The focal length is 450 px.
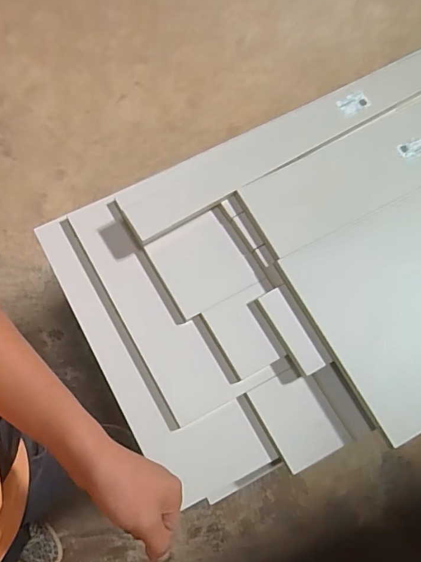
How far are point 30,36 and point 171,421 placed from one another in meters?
1.79

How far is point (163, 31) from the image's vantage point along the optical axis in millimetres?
1828

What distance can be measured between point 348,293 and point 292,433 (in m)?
0.26

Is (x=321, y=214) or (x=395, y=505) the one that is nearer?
(x=321, y=214)

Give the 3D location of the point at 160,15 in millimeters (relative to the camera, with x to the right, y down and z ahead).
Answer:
(-206, -984, 1869)

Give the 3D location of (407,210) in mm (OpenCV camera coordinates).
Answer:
(337, -112, 859)

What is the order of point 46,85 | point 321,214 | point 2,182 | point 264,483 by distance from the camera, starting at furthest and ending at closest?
point 46,85, point 2,182, point 264,483, point 321,214

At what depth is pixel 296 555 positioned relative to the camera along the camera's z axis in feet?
4.13

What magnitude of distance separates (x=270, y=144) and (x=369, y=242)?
25.4cm

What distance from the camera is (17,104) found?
1.73m

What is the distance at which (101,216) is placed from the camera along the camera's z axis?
0.86 m

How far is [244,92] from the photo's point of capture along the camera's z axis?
1729 mm

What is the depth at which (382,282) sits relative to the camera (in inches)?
32.81

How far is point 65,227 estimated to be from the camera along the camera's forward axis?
86.3cm

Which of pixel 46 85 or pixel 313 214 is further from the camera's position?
pixel 46 85

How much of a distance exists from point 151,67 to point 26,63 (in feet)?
1.71

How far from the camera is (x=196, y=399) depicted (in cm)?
77.5

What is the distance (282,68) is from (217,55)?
24.2cm

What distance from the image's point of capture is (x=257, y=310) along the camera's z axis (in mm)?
809

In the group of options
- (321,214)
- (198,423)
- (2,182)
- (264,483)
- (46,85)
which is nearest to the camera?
(198,423)

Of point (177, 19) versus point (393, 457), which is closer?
point (393, 457)

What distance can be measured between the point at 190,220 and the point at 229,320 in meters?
0.20

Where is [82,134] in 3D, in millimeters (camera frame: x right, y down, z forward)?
(-466, -508, 1664)
